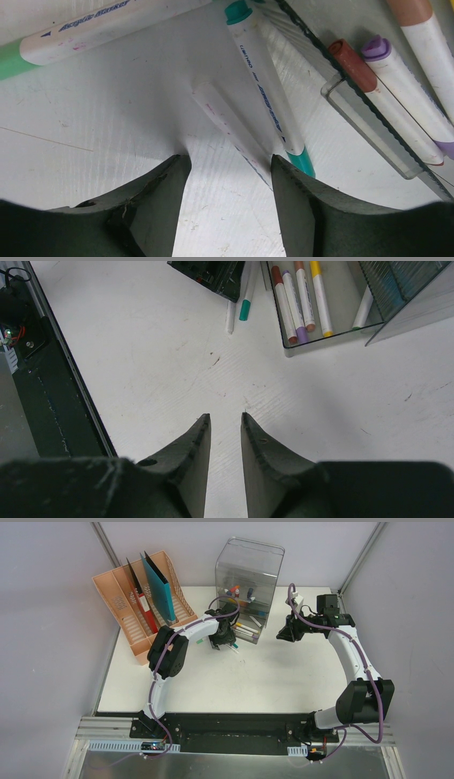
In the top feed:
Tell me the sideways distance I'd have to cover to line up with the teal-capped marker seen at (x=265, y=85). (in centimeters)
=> 2.0 to the right
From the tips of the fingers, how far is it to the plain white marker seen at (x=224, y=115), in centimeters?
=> 3.0
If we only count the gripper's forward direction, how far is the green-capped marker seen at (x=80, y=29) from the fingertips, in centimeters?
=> 1.3
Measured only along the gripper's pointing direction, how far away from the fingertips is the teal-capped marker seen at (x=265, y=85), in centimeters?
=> 1.4
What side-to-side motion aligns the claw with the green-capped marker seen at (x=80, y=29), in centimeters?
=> 6.2 to the left
